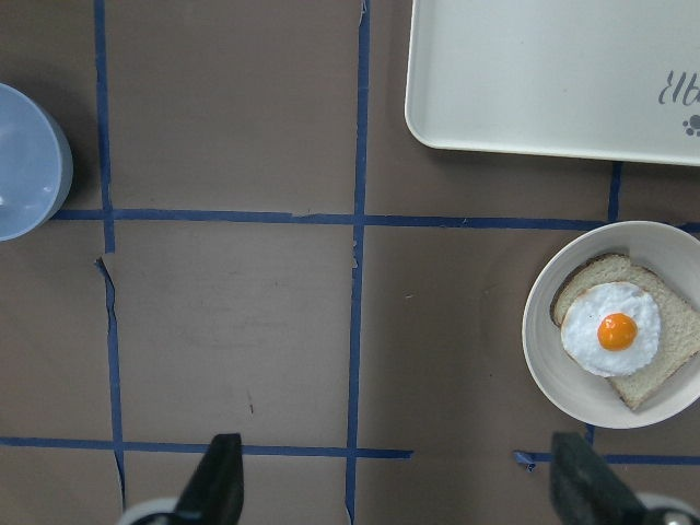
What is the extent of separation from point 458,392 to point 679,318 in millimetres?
217

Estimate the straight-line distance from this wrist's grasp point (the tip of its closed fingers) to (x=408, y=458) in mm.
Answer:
388

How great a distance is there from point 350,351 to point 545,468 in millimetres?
235

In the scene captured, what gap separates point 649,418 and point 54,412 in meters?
0.590

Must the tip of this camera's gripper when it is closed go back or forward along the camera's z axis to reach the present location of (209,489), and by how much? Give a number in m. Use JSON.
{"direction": "back", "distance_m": 0.044}

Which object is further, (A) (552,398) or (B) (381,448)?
(B) (381,448)

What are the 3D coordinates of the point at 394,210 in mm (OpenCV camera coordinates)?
(39, -51, 482)

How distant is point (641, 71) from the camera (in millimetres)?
459

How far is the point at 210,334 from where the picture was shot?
502 mm

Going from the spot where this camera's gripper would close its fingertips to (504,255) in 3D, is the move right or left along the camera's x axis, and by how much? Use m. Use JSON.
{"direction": "right", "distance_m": 0.133}

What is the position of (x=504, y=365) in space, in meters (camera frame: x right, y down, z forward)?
(0.151, 0.101, 0.503)

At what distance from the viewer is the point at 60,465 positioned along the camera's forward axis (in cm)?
52.4

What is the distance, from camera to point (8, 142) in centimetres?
46.3

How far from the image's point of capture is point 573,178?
1.563ft

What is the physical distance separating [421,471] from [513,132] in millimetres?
348

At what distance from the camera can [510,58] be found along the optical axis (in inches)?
18.04

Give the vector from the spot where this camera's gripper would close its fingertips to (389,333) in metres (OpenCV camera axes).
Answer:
(0.024, 0.010, 0.340)

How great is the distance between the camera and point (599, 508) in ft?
0.380

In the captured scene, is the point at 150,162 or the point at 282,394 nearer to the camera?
the point at 150,162

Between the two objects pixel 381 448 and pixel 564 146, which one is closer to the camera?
pixel 564 146

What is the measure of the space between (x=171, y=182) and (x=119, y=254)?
8.7 centimetres

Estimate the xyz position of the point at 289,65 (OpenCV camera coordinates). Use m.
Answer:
(-0.058, -0.182, 0.463)

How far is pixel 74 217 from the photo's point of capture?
485 mm

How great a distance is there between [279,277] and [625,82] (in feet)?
1.204

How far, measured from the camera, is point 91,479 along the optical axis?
52.6 cm
